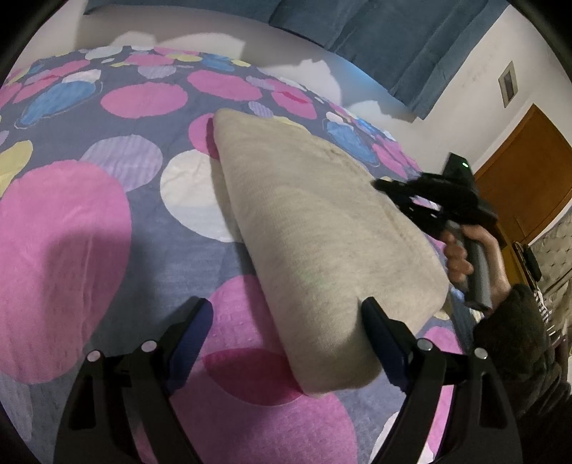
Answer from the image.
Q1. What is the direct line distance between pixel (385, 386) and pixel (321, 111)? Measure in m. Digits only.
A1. 0.538

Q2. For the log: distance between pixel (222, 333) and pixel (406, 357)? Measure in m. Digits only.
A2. 0.089

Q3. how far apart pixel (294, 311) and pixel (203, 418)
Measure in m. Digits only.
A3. 0.072

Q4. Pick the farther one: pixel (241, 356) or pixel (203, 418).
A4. pixel (241, 356)

